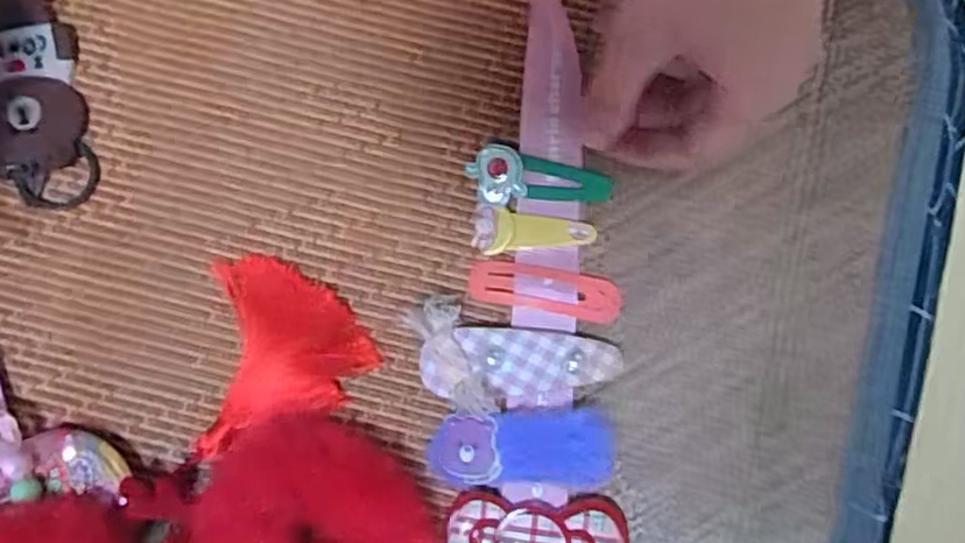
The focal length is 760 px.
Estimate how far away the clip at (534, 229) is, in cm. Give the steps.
Edge pixels: (473, 222), (595, 242)
Actual size ≈ 4.8 cm
Apparent size = √((595 − 473)² + (242 − 222)²) = 124 px
Distance = focal length × actual size ÷ apparent size = 760 × 4.8 ÷ 124 = 29.4 cm
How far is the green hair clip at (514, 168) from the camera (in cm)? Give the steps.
Edge pixels: (473, 159), (606, 200)
Actual size ≈ 5.4 cm
Apparent size = √((606 − 473)² + (200 − 159)²) = 139 px
Distance = focal length × actual size ÷ apparent size = 760 × 5.4 ÷ 139 = 29.5 cm
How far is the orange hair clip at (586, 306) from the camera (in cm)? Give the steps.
Edge pixels: (468, 275), (621, 304)
Actual size ≈ 6.0 cm
Apparent size = √((621 − 468)² + (304 − 275)²) = 156 px
Distance = focal length × actual size ÷ apparent size = 760 × 6.0 ÷ 156 = 29.2 cm
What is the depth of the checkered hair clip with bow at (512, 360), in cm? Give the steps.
Edge pixels: (403, 313), (617, 375)
Actual size ≈ 8.3 cm
Apparent size = √((617 − 403)² + (375 − 313)²) = 223 px
Distance = focal length × actual size ÷ apparent size = 760 × 8.3 ÷ 223 = 28.3 cm
